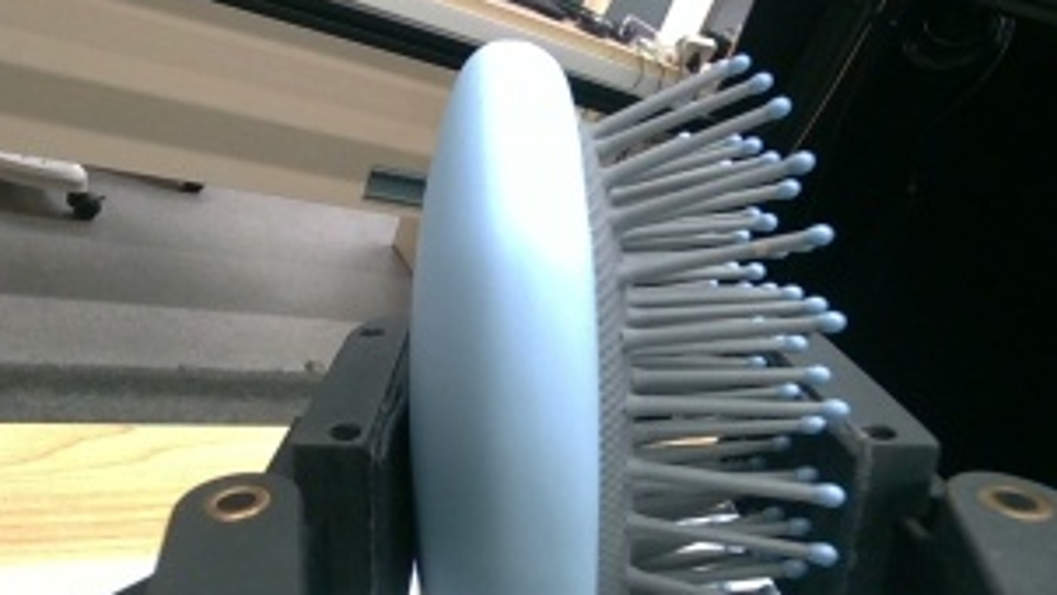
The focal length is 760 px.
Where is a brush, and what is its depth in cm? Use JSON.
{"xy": [558, 565], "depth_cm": 7.0}
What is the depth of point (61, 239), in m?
1.539
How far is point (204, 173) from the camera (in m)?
1.260
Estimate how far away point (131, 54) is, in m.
1.101
